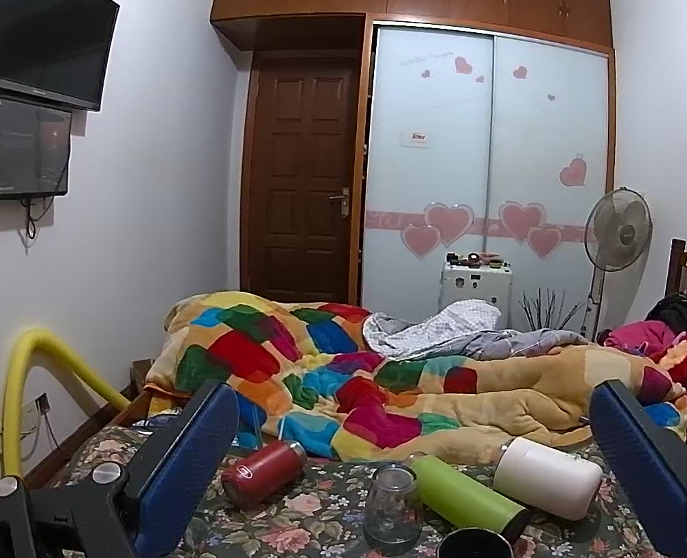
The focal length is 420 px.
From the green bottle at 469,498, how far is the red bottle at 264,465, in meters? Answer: 0.259
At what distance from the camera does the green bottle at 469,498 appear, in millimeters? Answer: 428
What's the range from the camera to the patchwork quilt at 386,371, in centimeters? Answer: 105.1
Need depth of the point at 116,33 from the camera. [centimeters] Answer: 134.9
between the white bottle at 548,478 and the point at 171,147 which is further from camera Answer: point at 171,147
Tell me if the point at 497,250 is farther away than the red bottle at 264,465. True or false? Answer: True
